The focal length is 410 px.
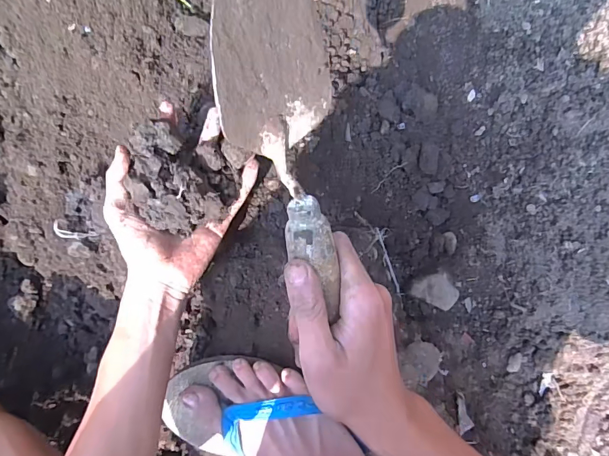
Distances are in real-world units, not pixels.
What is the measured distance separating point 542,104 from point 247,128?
39.9 cm

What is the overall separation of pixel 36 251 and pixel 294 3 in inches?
19.33

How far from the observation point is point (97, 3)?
0.445 m

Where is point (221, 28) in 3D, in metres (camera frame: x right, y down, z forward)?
(-0.042, -0.101, 0.206)

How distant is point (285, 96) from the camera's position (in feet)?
0.780

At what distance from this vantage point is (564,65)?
1.483 ft

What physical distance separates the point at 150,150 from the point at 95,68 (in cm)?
18.4

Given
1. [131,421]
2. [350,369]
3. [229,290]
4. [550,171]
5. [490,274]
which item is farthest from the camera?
[490,274]

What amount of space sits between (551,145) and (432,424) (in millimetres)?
366

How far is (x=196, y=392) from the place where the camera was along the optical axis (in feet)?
1.261

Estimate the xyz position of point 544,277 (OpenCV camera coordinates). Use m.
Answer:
(0.292, 0.060, 0.495)

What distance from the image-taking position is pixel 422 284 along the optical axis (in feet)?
1.677

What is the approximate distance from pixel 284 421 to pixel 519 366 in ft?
1.145

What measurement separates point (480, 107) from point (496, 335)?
292 millimetres

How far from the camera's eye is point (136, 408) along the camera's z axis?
312mm

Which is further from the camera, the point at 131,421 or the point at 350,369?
the point at 131,421

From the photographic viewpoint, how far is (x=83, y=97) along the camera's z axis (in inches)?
18.90

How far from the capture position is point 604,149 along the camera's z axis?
452 mm

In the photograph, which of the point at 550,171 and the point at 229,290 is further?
the point at 550,171

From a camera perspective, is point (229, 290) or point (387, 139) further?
point (387, 139)

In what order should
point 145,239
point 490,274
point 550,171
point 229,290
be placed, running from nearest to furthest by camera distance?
point 145,239 → point 229,290 → point 550,171 → point 490,274

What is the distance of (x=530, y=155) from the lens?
0.486 m

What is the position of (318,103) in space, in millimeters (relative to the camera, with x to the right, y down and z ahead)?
(9, -77, 250)
